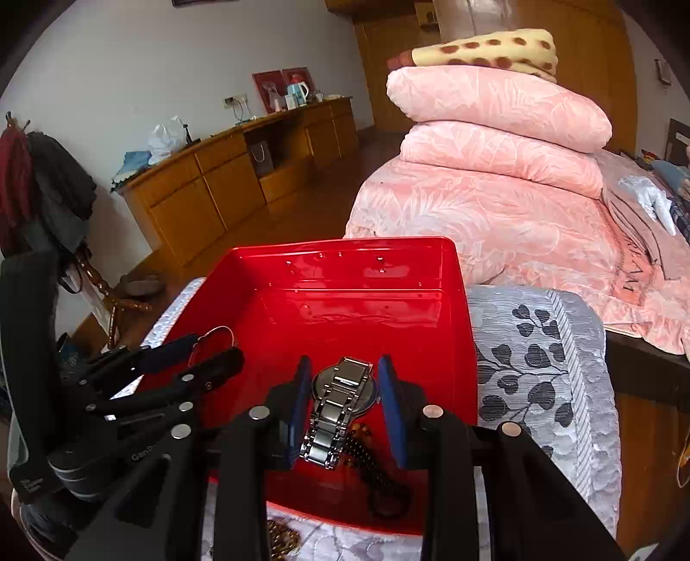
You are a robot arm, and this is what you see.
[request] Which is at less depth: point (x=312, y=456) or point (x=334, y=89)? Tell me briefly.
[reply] Should be point (x=312, y=456).
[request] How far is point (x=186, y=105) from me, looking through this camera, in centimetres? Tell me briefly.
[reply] About 133.4 cm.
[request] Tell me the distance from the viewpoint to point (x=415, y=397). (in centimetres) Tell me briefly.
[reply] Roughly 8.8 cm from the viewpoint.
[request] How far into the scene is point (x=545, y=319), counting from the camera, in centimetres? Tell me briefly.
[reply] I'd say 21.5 cm.
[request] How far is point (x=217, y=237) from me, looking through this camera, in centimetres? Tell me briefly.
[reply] Somewhere near 151.3 cm.
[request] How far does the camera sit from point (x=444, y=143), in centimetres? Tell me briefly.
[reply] Estimated at 61.5 cm.
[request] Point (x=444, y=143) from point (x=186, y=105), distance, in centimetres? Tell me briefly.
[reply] It's about 190.1 cm.
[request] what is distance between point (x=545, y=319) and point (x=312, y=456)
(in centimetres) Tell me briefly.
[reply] Roughly 25.2 cm.
